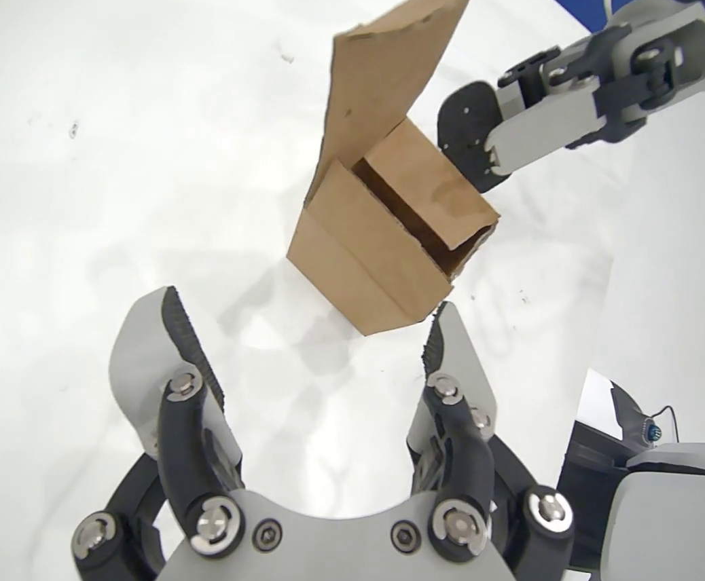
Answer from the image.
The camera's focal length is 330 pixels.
Q: distance camera the spot at (458, 123)
a) 189 mm
b) 333 mm
A: a
Q: Need to know the nearer one: the spot at (559, 544) or the spot at (495, 197).
a) the spot at (495, 197)
b) the spot at (559, 544)
A: b
Q: What is the depth value of the spot at (133, 524)?
a) 140 mm
b) 31 mm
c) 66 mm
A: c
